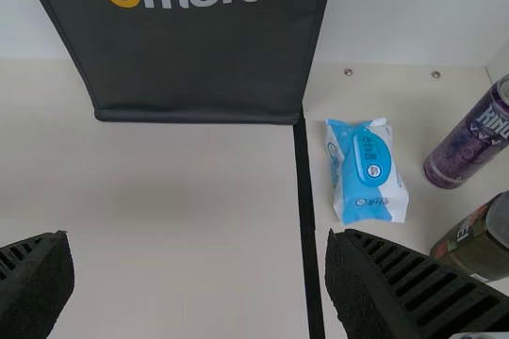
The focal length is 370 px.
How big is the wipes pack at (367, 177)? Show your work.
Physical size ~ 12.6 cm
Opposite edges: (360, 124), (373, 218)
Size in pixels = sqrt((373 - 360)**2 + (218 - 124)**2) = 95 px
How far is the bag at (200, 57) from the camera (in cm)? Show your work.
Physical size ~ 28.9 cm
Opposite edges: (73, 57), (312, 57)
Size in pixels = 312 - 73 = 239 px
Distance from the camera = focal length * physical size / size in pixels = 370 * 28.9 / 239 = 44.7 cm
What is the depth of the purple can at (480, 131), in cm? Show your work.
Physical size ~ 5.2 cm
Opposite edges: (465, 117), (501, 149)
Size in pixels = sqrt((501 - 465)**2 + (149 - 117)**2) = 48 px
Distance from the camera = focal length * physical size / size in pixels = 370 * 5.2 / 48 = 40.1 cm
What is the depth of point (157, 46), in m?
0.426
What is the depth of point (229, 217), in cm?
47.9
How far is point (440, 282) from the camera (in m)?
0.082
